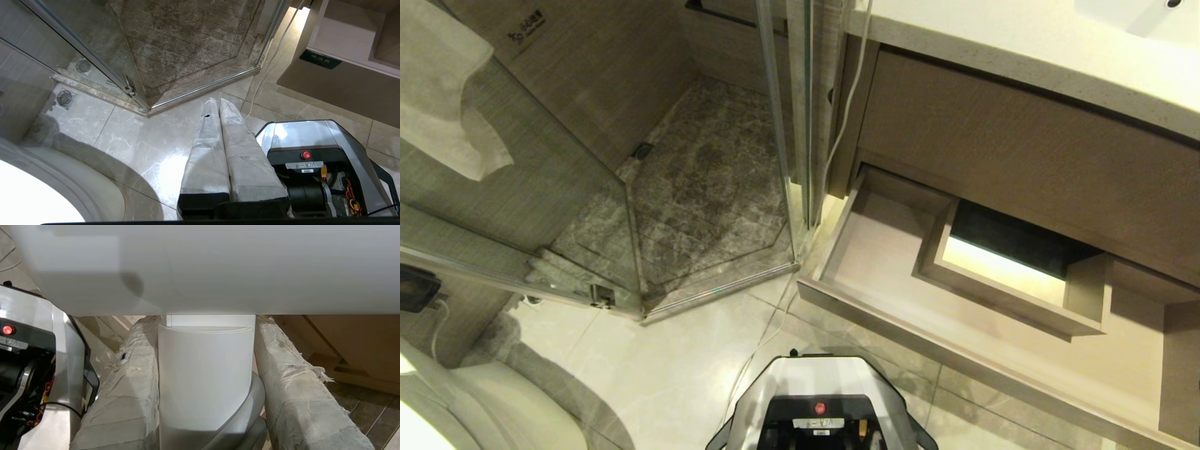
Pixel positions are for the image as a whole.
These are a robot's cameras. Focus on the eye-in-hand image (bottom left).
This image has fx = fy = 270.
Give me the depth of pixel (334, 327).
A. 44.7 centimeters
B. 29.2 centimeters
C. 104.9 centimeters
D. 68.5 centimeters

D. 68.5 centimeters

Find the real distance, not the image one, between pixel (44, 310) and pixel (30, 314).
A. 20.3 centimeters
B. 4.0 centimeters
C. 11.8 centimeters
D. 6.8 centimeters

B. 4.0 centimeters

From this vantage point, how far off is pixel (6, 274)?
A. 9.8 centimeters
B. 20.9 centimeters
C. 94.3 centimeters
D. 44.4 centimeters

C. 94.3 centimeters

